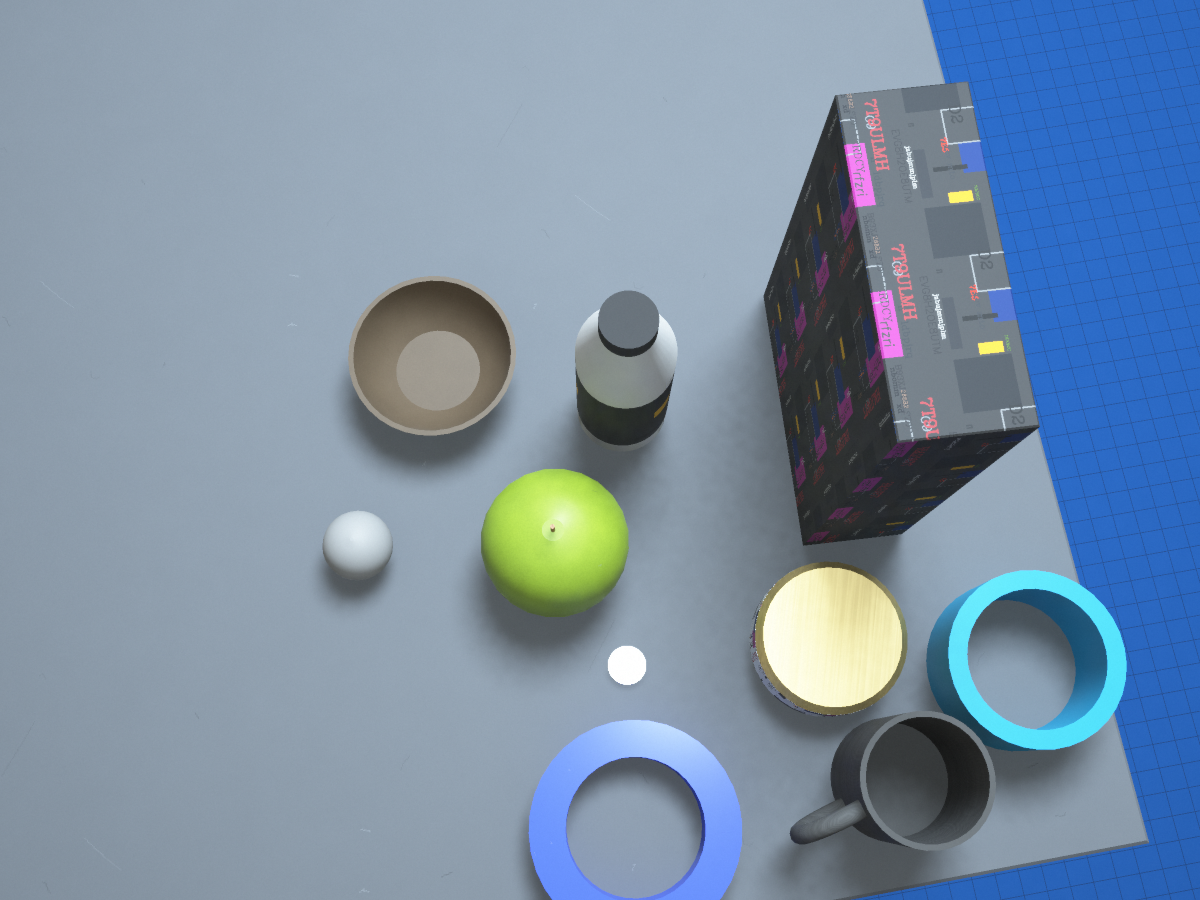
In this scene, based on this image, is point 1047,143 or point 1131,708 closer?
point 1131,708

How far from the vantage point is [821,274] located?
2.078ft

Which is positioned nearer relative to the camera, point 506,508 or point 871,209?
point 871,209

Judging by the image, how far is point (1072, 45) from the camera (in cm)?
190.4

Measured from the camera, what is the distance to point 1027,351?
1.789m

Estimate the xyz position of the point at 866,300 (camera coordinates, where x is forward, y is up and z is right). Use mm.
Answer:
(552, 64, 113)

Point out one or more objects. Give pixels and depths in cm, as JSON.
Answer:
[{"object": "box", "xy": [894, 317], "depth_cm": 54.1}]

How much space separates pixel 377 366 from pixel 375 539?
112 mm

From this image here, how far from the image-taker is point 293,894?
0.717 metres

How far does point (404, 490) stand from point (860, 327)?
1.043 feet

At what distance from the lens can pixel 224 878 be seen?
719mm

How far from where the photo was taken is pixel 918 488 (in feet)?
2.071

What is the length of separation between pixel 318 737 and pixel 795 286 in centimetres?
36.8

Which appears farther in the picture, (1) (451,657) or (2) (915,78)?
(2) (915,78)

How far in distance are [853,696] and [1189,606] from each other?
1.182 m

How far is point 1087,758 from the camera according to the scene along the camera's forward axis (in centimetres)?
73.7

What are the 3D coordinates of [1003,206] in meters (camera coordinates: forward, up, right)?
(1.841, 0.345, 0.572)

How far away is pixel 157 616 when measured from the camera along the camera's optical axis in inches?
29.68
